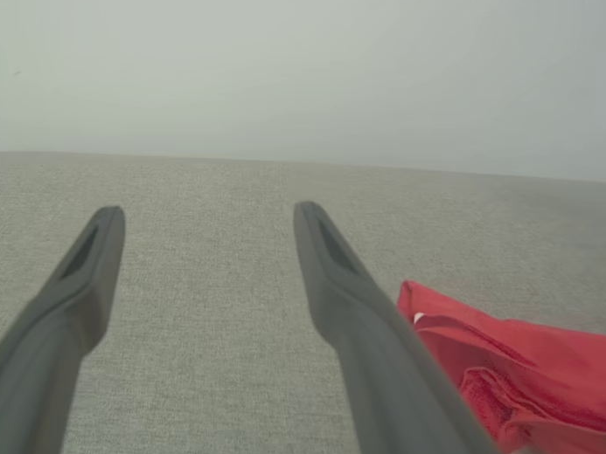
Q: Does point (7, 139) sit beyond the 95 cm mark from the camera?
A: no
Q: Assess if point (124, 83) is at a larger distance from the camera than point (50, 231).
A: yes
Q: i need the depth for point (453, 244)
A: It's roughly 39.4 cm from the lens.
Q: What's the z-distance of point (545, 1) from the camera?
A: The depth is 62.4 cm.
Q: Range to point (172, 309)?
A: Somewhere near 28.4 cm.
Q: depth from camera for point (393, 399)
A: Estimated at 6.7 cm.
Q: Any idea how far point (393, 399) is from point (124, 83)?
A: 65.4 cm or so.
